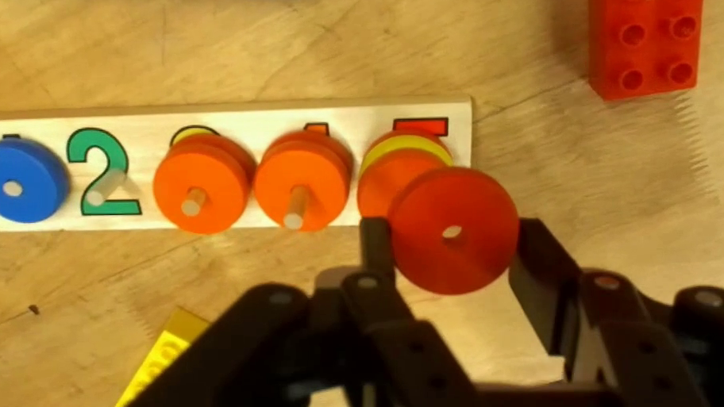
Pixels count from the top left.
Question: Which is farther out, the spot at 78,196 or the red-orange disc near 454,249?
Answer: The spot at 78,196.

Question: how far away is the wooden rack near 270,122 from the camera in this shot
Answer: 8.9 inches.

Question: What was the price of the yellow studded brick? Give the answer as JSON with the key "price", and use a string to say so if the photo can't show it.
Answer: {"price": "cannot tell from the photo"}

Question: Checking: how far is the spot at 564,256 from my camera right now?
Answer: 5.7 inches.

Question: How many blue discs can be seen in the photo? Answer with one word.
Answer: One

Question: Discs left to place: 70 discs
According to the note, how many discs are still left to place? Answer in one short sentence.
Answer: There are 70 discs left to place.

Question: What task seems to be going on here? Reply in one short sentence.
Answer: A gripper seems to be stacking discs on the pegs of a numbered board.

